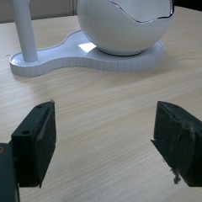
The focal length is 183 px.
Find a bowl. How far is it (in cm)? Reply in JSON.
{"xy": [123, 25], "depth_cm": 21.4}
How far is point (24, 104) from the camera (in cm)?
18.8
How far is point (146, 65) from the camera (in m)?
0.264
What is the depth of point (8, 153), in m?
0.064
